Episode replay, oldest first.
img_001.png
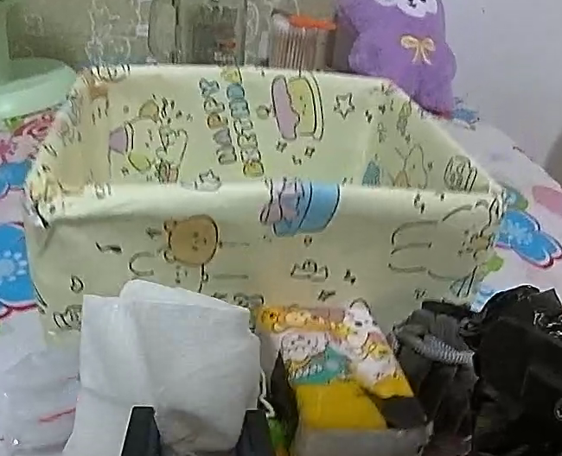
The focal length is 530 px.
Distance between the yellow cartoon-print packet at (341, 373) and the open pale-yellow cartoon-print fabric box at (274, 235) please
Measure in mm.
I get 56mm.
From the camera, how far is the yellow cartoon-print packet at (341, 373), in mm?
About 178mm.
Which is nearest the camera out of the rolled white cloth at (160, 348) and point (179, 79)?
The closer one is the rolled white cloth at (160, 348).
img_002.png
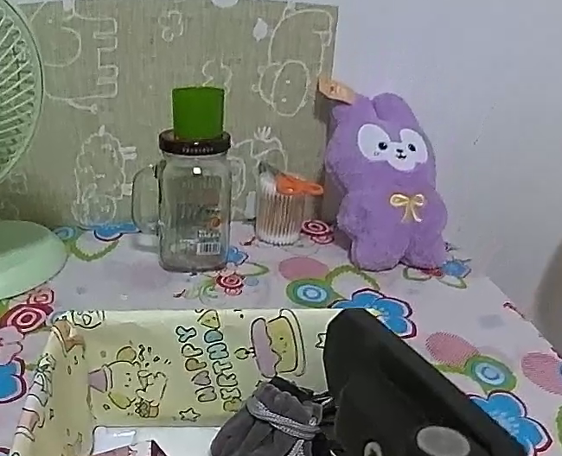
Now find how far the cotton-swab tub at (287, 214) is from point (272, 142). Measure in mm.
~107mm
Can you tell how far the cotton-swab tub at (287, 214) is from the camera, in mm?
Estimated at 620mm.
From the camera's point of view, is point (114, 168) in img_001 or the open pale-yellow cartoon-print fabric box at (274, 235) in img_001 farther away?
My answer is point (114, 168) in img_001.
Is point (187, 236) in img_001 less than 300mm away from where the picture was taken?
Yes.
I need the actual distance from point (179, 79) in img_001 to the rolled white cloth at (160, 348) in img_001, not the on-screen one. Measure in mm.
approx 219mm
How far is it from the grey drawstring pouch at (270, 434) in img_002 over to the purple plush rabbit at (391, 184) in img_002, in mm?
That's roughly 385mm.
